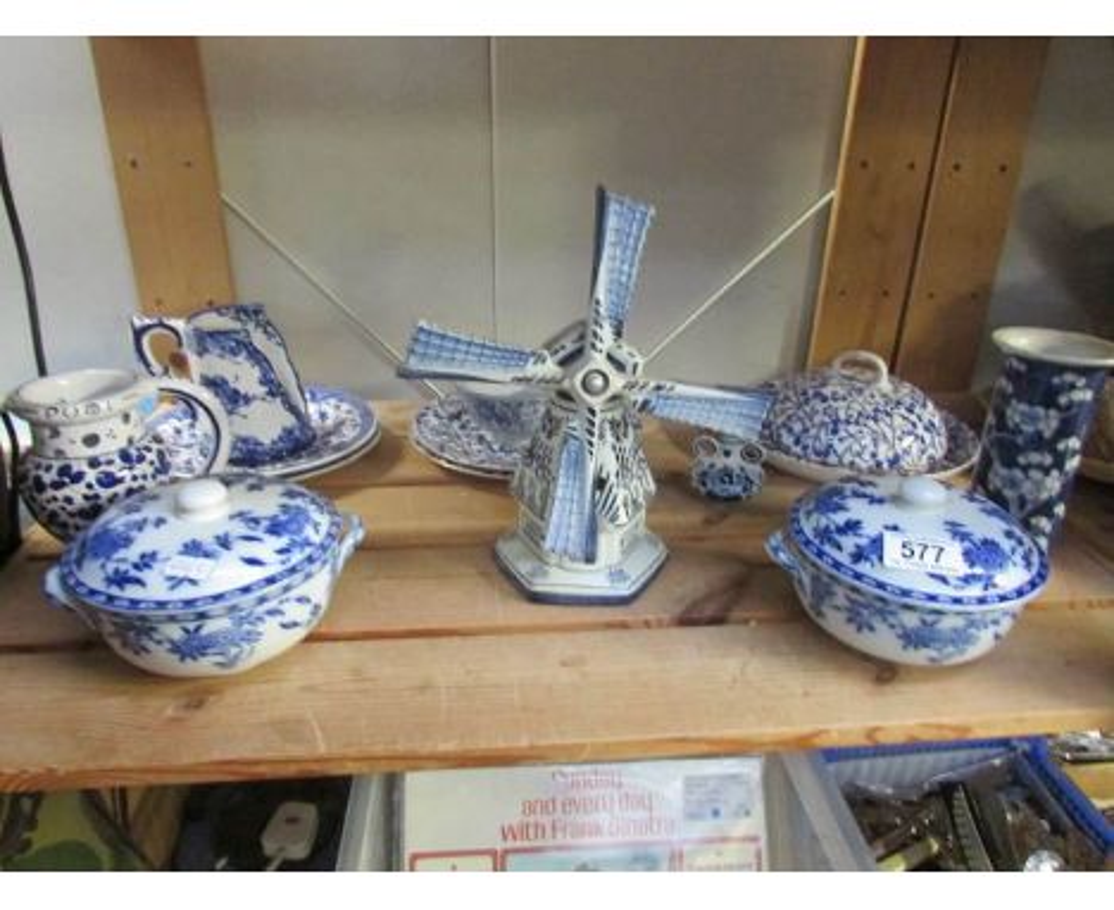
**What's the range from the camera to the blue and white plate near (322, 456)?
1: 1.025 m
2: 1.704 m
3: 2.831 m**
1: 1.025 m

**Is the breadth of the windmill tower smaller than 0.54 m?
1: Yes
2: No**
1: Yes

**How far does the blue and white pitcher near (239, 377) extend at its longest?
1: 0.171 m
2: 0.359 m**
1: 0.171 m

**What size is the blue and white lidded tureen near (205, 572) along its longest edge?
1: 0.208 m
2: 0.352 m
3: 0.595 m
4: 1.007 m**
1: 0.208 m

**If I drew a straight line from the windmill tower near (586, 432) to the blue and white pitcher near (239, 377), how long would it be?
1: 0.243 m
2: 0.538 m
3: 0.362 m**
3: 0.362 m

